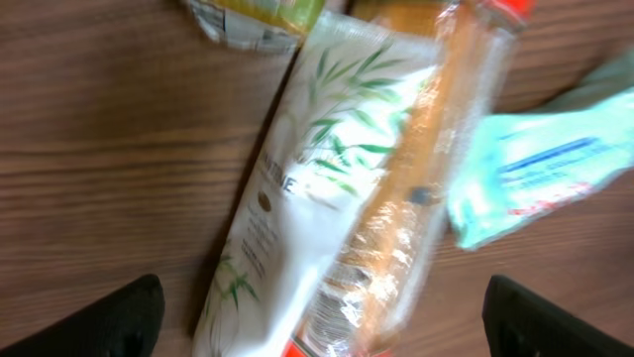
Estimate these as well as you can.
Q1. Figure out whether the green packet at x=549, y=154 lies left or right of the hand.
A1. right

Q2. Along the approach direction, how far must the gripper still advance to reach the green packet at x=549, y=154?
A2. 8.9 centimeters

